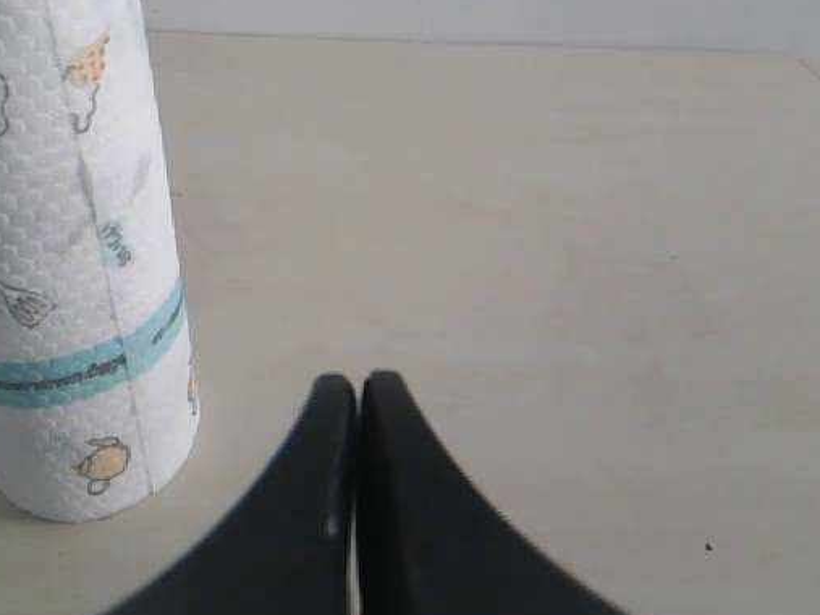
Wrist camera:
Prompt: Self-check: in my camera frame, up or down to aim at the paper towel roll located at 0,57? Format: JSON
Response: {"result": "up"}

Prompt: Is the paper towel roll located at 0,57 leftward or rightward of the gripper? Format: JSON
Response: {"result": "left"}

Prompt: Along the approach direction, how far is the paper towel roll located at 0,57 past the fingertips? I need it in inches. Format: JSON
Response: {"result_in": 3.9}

